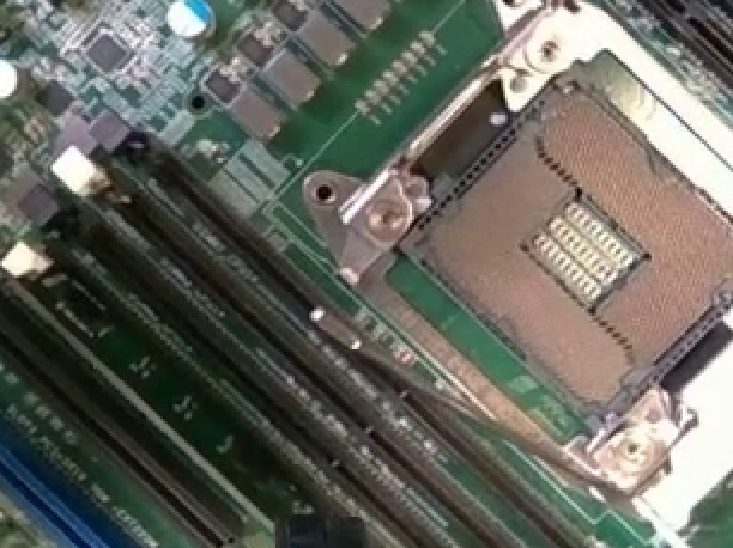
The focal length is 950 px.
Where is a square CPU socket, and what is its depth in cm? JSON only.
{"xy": [568, 235], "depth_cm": 19.6}
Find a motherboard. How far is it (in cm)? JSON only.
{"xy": [207, 211], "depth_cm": 19.6}
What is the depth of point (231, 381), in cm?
19.9
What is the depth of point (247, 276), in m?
0.199
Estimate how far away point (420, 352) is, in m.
0.201
